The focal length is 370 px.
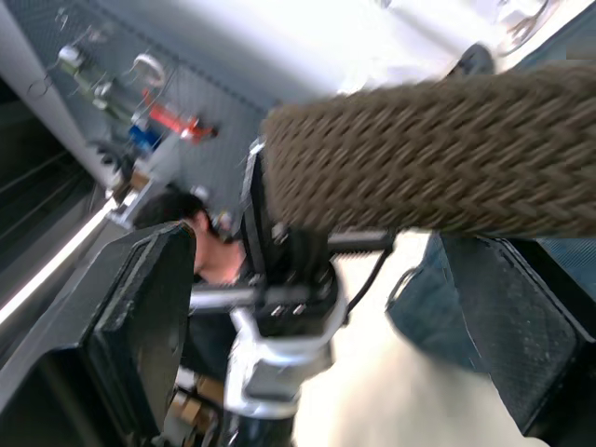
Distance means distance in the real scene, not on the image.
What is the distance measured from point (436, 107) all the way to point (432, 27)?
64.8 centimetres

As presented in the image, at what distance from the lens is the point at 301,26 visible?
83.5 cm

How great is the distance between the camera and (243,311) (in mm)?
170

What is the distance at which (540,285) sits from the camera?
6.3cm

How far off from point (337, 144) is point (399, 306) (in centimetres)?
38.1

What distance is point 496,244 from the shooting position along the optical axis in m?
0.073

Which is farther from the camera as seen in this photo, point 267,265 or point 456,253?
point 267,265

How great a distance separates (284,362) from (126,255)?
15.2cm

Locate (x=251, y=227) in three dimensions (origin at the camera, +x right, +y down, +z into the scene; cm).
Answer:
(-2.1, 0.3, 16.4)

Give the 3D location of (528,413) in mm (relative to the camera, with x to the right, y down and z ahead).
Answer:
(43, 36, 67)

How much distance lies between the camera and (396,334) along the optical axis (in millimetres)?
446

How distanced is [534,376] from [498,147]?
0.042 metres

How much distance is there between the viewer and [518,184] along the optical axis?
0.208 ft

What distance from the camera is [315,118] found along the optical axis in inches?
2.98

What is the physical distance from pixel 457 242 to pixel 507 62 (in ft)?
1.955

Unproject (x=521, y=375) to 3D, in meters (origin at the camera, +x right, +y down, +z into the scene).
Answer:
(0.043, 0.029, 0.068)

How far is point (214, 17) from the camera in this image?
3.007ft

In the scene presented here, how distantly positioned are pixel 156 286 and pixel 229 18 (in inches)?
39.23

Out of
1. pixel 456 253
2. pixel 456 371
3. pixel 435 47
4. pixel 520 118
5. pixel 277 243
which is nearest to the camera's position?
pixel 520 118

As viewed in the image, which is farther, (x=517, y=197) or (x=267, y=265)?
(x=267, y=265)

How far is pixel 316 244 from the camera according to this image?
17.1 cm

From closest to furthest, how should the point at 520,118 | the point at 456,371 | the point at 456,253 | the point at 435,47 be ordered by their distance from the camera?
the point at 520,118
the point at 456,253
the point at 456,371
the point at 435,47
